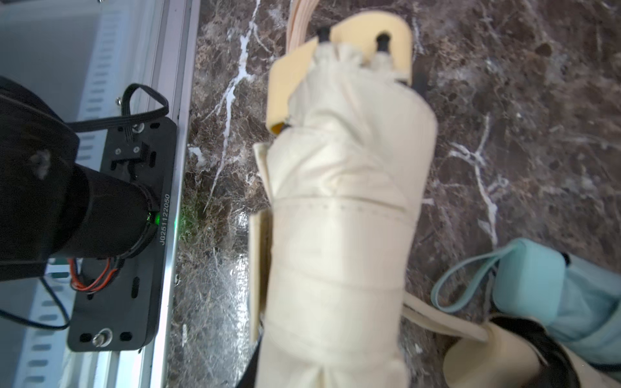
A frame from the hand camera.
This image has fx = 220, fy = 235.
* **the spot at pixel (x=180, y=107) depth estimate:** 23.7 cm.
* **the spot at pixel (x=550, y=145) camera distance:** 20.1 cm.
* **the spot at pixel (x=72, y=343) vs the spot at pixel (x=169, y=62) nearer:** The spot at pixel (x=72, y=343).
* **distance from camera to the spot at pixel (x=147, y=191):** 20.1 cm.
